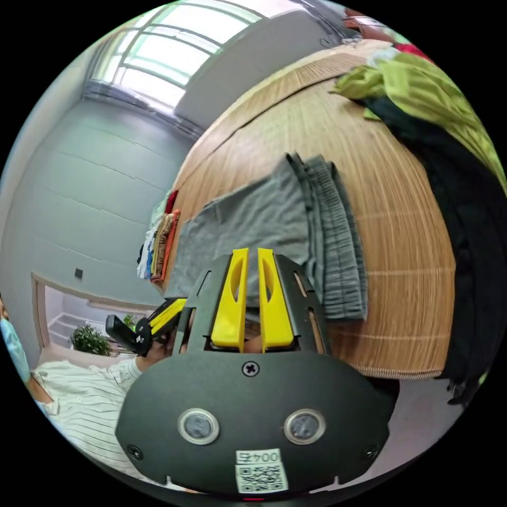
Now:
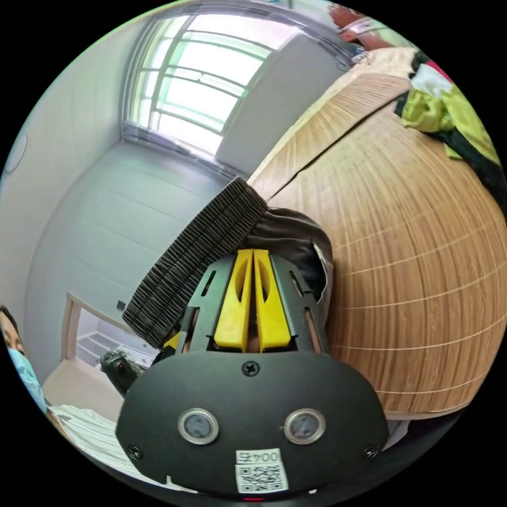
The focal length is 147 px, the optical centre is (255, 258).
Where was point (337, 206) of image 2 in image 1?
[252, 163]
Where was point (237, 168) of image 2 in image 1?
[194, 122]
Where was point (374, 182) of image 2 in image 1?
[285, 142]
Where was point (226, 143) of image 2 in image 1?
[187, 97]
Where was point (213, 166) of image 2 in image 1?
[170, 120]
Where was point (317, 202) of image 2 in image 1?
[240, 160]
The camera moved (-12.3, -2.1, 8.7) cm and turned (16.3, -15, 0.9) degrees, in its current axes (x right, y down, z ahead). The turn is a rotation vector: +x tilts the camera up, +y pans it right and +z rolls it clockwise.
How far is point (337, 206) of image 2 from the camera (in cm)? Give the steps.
Same point in image 1: (252, 163)
Lens distortion: too large to triangulate
Estimated depth ≈ 34.0 cm
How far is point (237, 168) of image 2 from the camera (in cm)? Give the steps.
Same point in image 1: (194, 122)
Lens distortion: too large to triangulate
Estimated depth ≈ 238.6 cm
